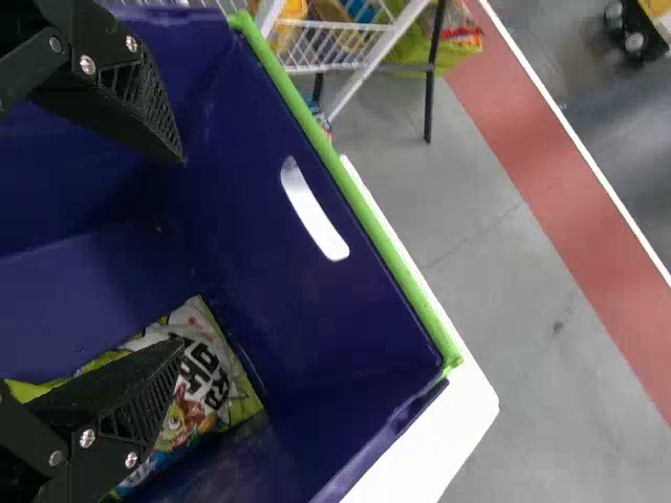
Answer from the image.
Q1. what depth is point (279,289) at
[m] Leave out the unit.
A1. 0.457

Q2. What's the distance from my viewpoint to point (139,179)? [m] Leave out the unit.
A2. 0.484

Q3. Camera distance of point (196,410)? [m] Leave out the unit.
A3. 0.462

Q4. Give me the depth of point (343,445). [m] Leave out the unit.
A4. 0.288

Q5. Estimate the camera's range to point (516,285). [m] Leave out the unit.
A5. 1.477

